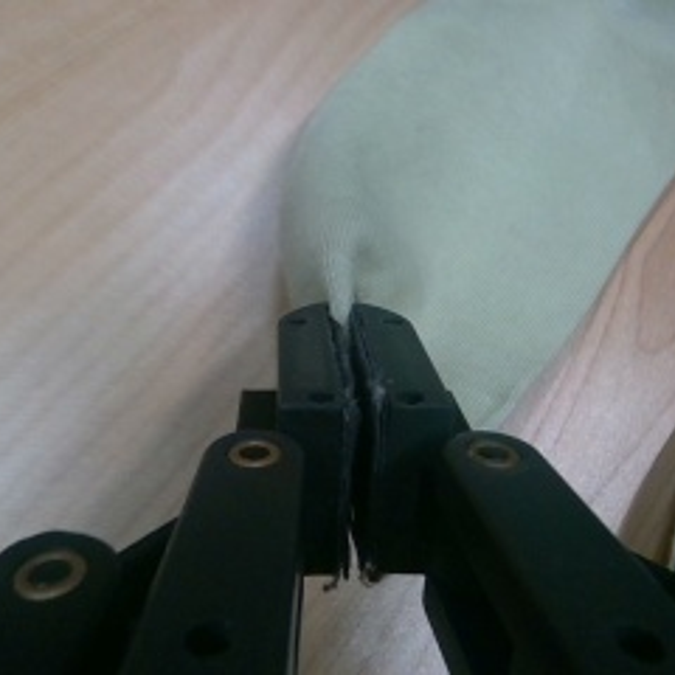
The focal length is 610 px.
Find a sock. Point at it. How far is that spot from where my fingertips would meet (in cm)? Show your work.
Where the fingertips would meet: at (333, 378), depth ≈ 11.4 cm
Sock: at (499, 142), depth ≈ 14.1 cm
Forward = object depth - fingertip depth = 14.1 - 11.4 = 2.7 cm
Right of the fingertips ≈ 4.1 cm
Down from the fingertips ≈ -5.3 cm
Straight-line distance = sqrt(forward^2 + right^2 + down^2) = sqrt(2.7^2 + 4.1^2 + (-5.3)^2) = 7.2 cm
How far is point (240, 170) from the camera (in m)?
0.145
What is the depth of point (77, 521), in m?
0.114
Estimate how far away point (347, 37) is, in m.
0.163
